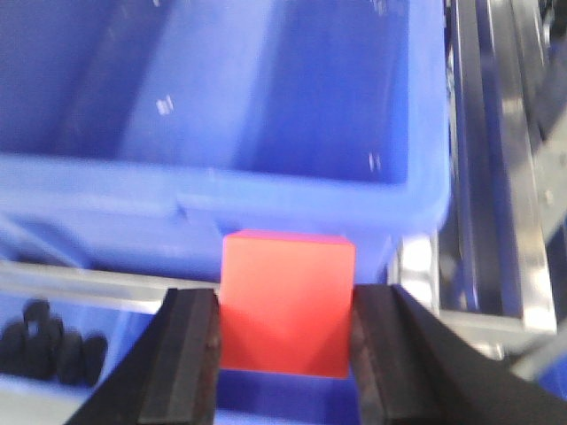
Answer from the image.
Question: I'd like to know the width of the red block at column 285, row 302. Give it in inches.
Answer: ~1.3 inches.

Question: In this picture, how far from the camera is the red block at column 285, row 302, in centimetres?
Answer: ~10.9 centimetres.

